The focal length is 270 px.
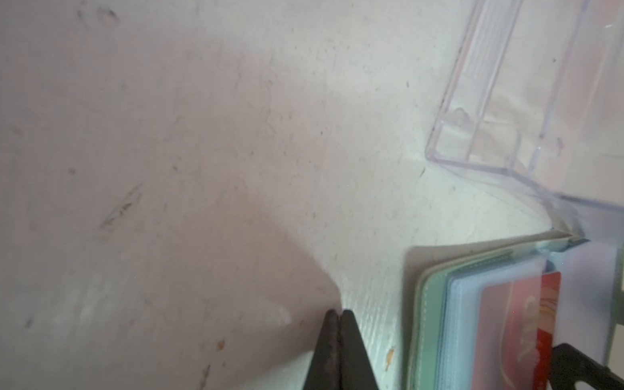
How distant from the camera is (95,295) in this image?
0.078 metres

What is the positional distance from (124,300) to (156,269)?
0.035 ft

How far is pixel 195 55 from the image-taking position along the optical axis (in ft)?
0.242

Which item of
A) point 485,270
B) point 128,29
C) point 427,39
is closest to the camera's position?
point 128,29

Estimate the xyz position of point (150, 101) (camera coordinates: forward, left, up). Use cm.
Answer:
(7.3, 4.2, 2.3)

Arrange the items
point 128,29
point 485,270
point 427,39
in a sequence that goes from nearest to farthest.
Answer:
point 128,29 < point 427,39 < point 485,270

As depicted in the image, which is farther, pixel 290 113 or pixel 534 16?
pixel 534 16

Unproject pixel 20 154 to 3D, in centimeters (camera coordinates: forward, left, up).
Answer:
(6.8, 6.6, 0.9)

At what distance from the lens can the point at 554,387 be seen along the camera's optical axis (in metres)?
0.134

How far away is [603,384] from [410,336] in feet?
0.346

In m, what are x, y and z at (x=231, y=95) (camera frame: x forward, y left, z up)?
(0.078, 0.023, 0.027)

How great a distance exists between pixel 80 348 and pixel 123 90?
64 millimetres

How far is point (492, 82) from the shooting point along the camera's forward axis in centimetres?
10.4

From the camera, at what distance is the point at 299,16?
79 millimetres

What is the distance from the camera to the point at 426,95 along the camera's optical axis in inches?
3.77

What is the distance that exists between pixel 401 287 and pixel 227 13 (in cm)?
10.8

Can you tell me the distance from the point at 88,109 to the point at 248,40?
0.140 ft

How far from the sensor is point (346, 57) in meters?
0.085

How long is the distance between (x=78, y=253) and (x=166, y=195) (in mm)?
24

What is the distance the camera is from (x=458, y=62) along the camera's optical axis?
0.097m

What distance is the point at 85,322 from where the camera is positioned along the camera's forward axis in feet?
0.259

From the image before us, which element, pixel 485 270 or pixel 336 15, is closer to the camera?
pixel 336 15

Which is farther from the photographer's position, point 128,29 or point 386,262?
point 386,262
